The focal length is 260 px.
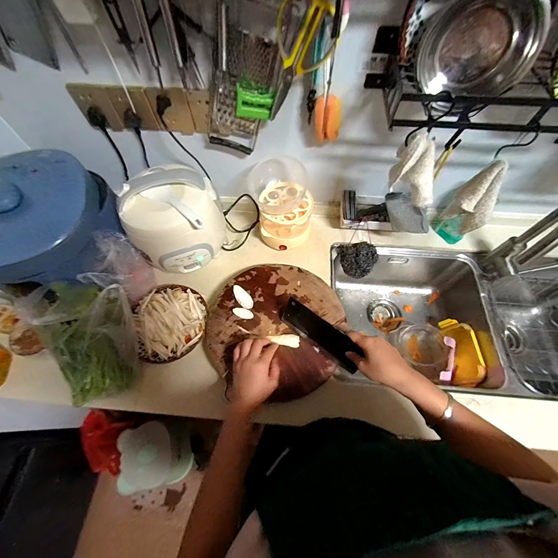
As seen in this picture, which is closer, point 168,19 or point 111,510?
point 168,19

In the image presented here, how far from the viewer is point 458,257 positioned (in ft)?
2.473

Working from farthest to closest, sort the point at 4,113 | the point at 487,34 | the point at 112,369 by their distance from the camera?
the point at 4,113 → the point at 112,369 → the point at 487,34

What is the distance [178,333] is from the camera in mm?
596

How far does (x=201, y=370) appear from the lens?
60.6 cm

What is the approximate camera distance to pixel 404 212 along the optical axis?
0.612m

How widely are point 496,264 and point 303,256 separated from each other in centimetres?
51.2

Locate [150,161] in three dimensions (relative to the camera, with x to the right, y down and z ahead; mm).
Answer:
(-335, -307, 682)

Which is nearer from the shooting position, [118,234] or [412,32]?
[412,32]

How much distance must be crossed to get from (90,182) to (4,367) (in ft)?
1.554

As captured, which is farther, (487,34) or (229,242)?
(229,242)

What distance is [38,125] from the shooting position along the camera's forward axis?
629mm

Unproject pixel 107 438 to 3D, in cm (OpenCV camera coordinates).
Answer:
(-66.6, 62.1, 101.3)

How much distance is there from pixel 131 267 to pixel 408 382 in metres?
0.623

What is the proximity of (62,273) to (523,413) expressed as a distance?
1023 millimetres

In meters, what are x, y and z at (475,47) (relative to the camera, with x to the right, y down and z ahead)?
(0.305, -0.360, 0.405)

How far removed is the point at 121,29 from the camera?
44.4 centimetres

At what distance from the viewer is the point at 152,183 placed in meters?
0.583

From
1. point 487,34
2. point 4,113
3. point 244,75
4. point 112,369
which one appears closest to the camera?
point 487,34

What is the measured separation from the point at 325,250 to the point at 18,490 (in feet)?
4.100

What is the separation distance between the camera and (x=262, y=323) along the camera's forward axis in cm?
60.8

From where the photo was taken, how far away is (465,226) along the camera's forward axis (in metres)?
0.558

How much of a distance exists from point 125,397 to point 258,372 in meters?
0.300
